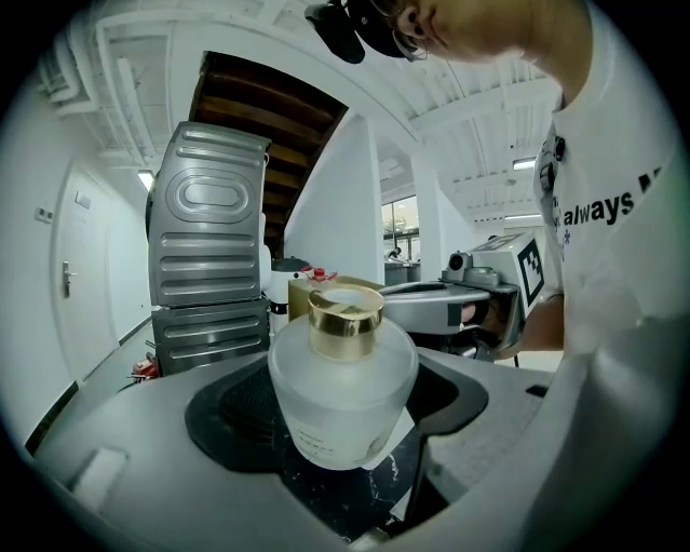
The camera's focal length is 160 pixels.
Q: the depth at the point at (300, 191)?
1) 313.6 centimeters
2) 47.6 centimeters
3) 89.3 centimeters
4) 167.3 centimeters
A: 4
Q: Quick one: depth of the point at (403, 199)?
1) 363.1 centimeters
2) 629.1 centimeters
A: 2
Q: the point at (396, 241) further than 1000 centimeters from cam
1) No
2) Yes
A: 1
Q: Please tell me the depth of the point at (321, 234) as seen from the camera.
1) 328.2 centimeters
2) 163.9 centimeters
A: 2
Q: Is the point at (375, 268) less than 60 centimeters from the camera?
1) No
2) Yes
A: 1
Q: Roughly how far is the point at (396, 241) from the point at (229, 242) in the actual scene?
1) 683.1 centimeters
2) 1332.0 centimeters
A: 1
